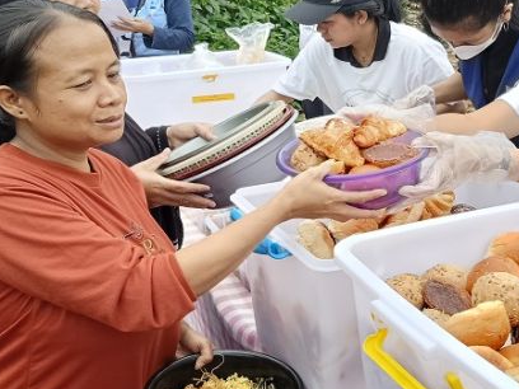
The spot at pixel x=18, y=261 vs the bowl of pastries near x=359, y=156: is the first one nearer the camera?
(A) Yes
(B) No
A
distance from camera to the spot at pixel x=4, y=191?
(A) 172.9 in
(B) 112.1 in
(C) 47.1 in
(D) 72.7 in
C
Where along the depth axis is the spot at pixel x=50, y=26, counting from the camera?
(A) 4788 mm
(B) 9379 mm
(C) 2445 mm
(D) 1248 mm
D
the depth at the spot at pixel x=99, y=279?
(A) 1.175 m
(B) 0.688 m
A
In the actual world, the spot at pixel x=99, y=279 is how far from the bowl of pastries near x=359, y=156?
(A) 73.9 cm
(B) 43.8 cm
B
